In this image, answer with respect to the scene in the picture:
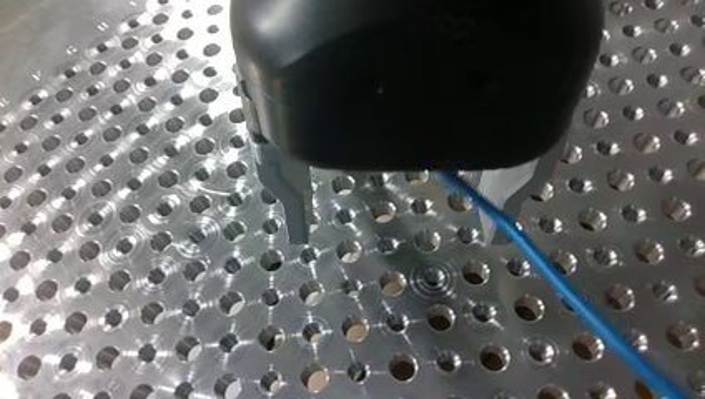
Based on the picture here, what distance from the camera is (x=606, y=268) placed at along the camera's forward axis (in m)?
0.17

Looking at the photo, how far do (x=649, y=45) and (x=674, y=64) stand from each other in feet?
0.04

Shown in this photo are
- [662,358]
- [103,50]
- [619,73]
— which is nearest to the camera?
[662,358]

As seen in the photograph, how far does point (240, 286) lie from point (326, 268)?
0.104ft

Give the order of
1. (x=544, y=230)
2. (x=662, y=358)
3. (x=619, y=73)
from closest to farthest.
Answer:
(x=662, y=358), (x=544, y=230), (x=619, y=73)

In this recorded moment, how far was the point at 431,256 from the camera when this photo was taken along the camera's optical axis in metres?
0.18

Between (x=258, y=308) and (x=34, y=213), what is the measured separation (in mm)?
109

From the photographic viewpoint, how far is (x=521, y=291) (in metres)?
0.17

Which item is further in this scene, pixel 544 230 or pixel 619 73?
pixel 619 73

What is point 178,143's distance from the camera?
216 mm

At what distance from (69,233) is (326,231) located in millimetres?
104

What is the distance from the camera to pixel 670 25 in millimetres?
212

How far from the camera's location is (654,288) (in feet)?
0.54

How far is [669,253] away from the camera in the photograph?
167 mm

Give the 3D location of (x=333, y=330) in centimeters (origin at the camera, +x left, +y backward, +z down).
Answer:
(0.8, -16.9, 3.8)

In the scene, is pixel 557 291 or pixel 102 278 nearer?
pixel 557 291

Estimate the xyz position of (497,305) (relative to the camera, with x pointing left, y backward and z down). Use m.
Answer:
(-0.046, -0.166, 0.029)

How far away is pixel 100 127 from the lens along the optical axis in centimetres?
22.6

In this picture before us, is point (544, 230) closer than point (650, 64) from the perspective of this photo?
Yes

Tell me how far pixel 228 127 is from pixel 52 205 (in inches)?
3.08

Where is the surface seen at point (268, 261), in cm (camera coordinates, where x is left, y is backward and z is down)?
(3.3, -18.6, 1.7)

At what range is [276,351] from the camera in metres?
0.17
